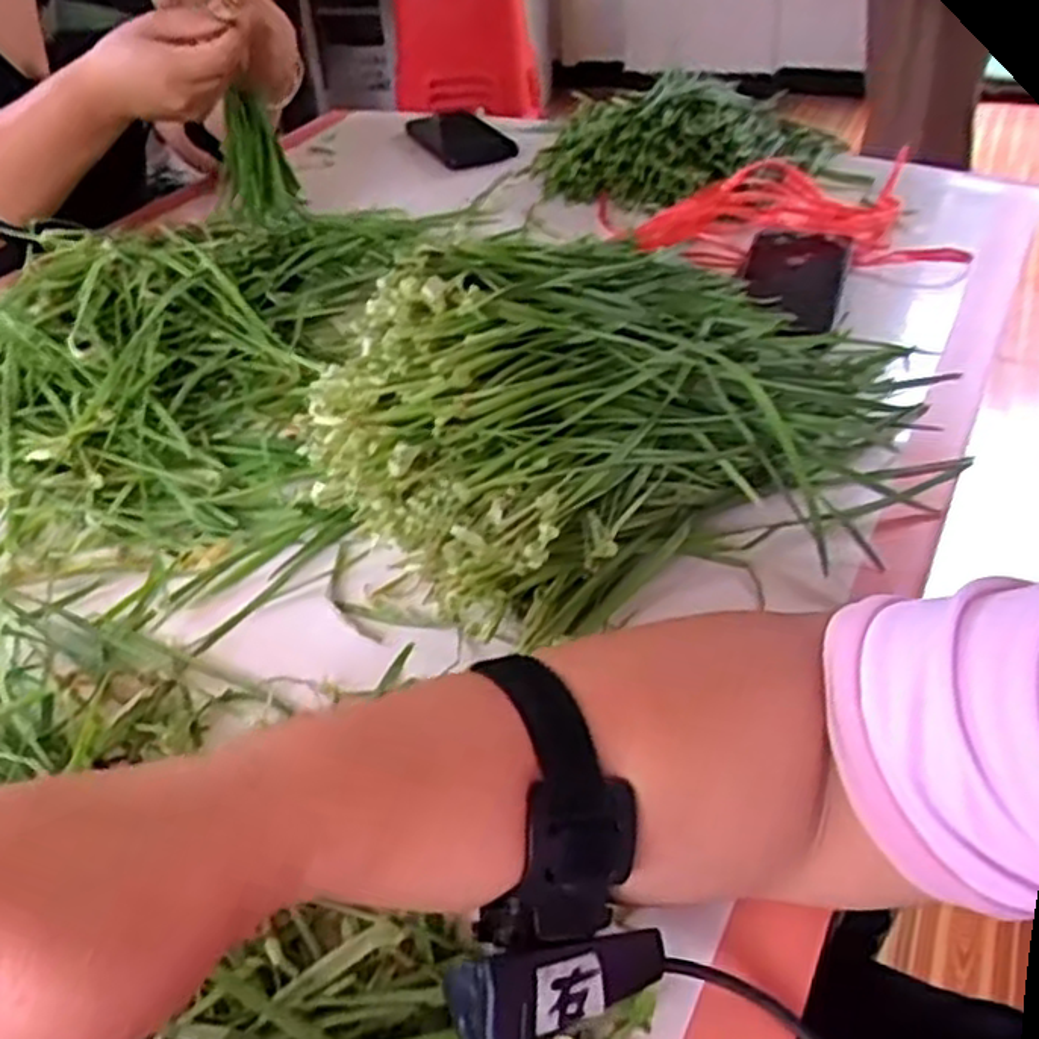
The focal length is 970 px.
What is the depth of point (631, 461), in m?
0.466
